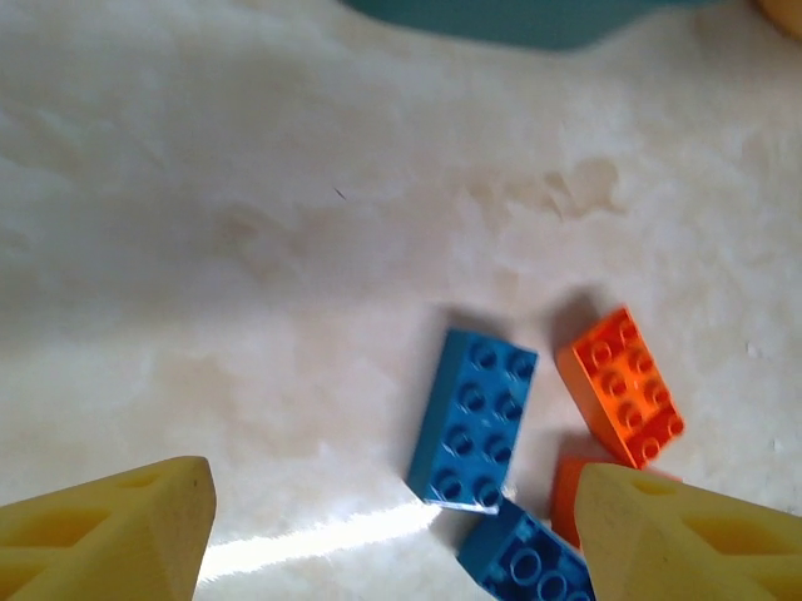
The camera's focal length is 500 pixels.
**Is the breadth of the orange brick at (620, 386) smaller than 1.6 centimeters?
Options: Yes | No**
No

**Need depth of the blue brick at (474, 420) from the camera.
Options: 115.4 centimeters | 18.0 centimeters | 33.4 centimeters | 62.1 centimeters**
18.0 centimeters

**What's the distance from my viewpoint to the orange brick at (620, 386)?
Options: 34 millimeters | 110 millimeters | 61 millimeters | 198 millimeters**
198 millimeters

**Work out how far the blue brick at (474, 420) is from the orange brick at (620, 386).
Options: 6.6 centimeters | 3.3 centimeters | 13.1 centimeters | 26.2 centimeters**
6.6 centimeters

